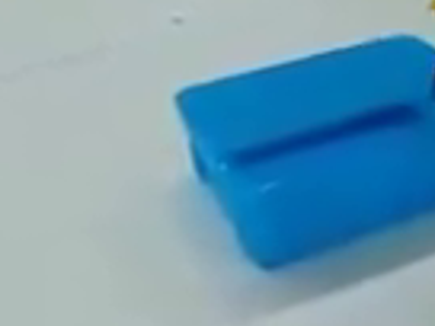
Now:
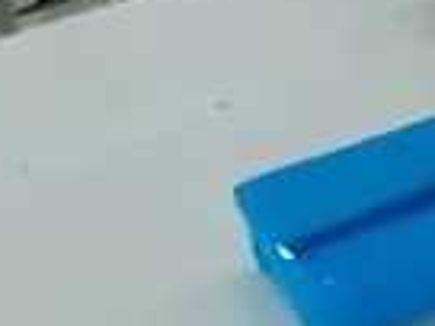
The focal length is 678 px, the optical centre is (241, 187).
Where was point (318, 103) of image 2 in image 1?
[274, 25]
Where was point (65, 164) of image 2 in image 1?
[14, 73]
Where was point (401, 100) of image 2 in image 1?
[359, 26]
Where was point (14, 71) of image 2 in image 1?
out of view
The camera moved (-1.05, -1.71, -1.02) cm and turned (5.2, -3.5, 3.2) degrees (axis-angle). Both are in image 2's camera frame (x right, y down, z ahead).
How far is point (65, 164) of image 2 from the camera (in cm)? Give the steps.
In image 1: (14, 73)
Lens distortion: too large to triangulate
Depth ≈ 61.2 cm
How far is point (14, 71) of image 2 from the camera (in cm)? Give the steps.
In image 1: out of view, so can't triangulate
Depth ≈ 90.8 cm
